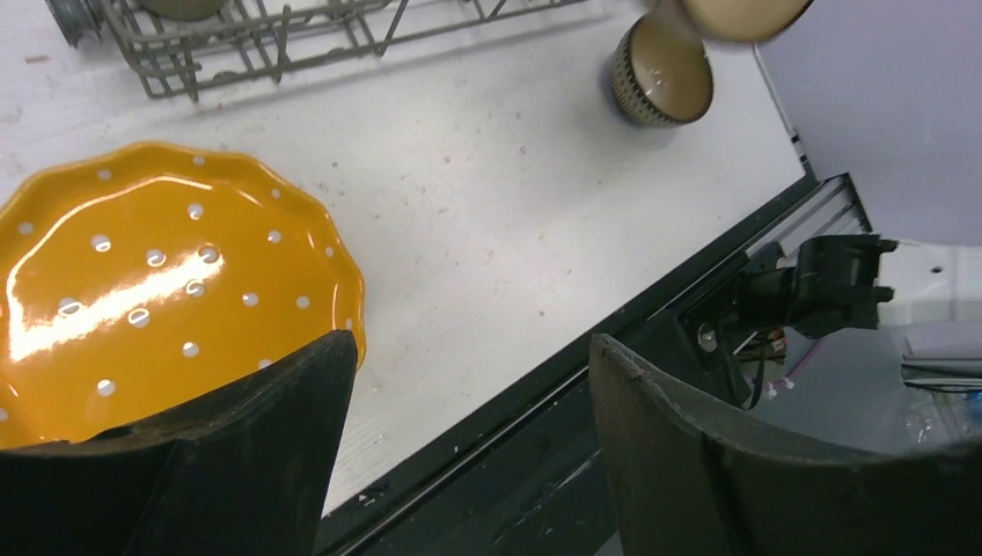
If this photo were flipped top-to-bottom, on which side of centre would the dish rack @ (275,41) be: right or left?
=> left
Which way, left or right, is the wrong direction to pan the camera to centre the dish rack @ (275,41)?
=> right
